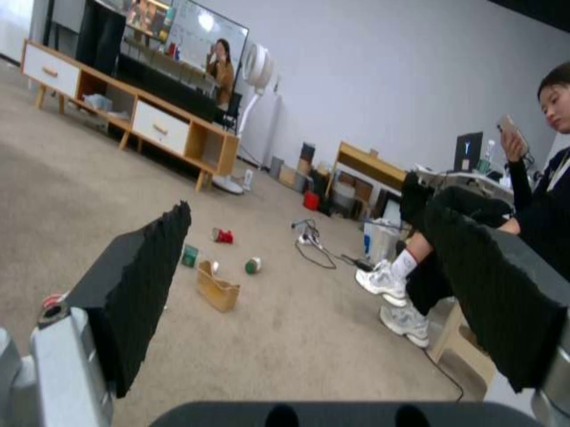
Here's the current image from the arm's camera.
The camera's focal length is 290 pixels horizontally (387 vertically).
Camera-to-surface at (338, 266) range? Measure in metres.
It's roughly 2.07 m from the lens.
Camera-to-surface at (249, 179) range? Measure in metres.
It's roughly 2.98 m from the lens.
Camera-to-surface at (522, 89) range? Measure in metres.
It's roughly 4.72 m from the lens.
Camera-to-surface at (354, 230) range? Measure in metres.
It's roughly 3.52 m from the lens.
